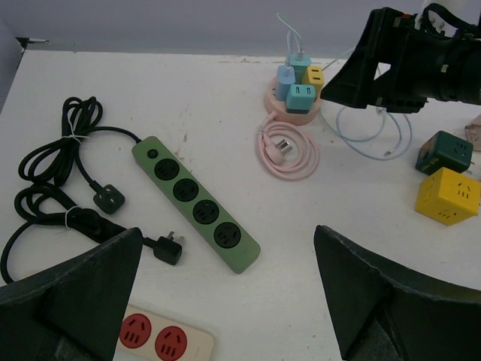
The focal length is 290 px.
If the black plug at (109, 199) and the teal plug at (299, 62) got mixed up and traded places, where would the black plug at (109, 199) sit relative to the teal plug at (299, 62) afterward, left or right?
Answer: right
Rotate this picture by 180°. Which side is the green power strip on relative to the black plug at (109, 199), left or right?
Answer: left
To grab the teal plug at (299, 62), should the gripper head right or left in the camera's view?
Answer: right
